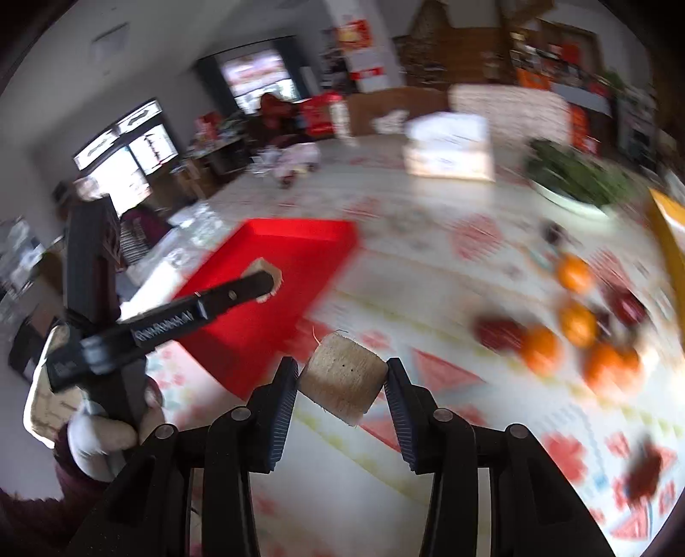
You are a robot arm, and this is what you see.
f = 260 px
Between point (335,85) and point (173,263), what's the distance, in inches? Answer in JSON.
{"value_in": 113.5}
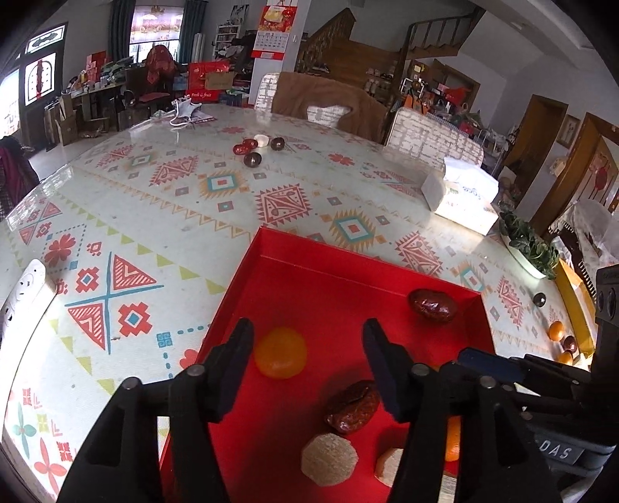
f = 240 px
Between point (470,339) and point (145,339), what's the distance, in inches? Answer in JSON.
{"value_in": 11.6}
